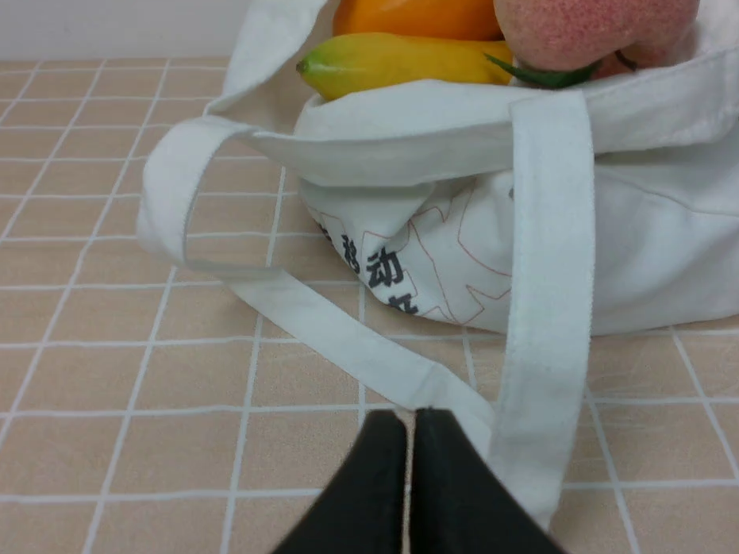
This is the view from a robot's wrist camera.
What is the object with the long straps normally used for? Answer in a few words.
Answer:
Carrying things
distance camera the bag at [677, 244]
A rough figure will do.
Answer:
11 in.
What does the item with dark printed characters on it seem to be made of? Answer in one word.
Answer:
Fabric
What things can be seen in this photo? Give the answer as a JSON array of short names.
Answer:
["white bag", "yellow fruit or vegetable", "orange fruit or vegetable", "pinkish-red fruit", "tiled surface", "black gripper"]
